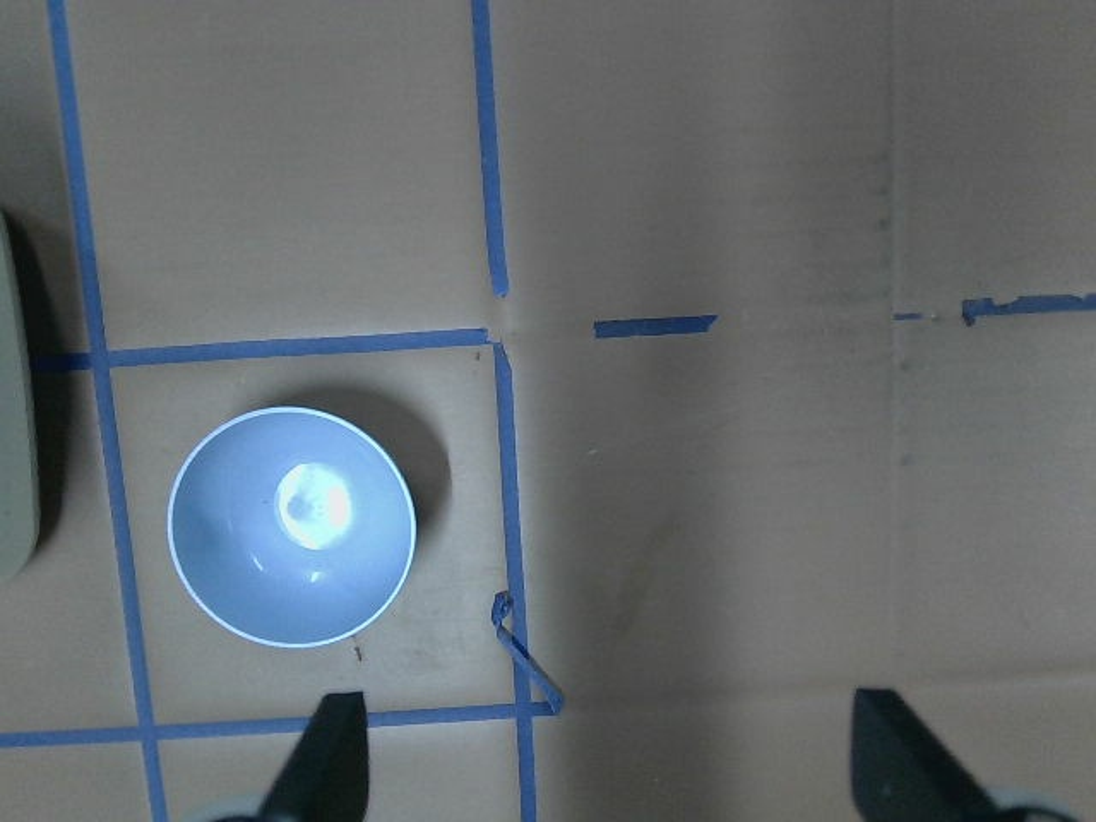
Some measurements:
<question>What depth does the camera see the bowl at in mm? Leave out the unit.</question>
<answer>483</answer>
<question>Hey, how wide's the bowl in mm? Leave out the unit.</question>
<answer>136</answer>
